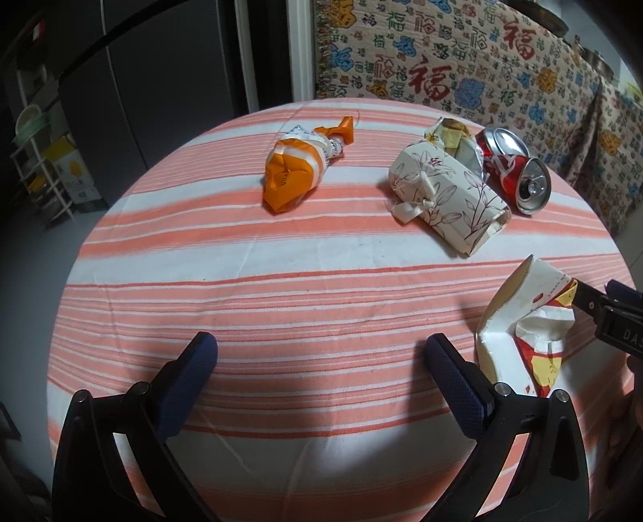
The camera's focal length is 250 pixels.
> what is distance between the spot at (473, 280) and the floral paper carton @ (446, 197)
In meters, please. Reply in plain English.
I get 0.057 m.
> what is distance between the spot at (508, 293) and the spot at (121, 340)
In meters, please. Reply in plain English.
I get 0.227 m.
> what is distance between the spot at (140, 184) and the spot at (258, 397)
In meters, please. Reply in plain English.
I get 0.256 m.
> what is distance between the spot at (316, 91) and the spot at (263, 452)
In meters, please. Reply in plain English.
I get 0.713 m.
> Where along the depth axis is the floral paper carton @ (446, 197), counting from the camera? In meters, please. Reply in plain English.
The camera is 0.142 m from the floral paper carton @ (446, 197).
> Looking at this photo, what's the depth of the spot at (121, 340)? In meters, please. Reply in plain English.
0.117 m, roughly.
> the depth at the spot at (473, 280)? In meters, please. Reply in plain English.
That's 0.139 m.
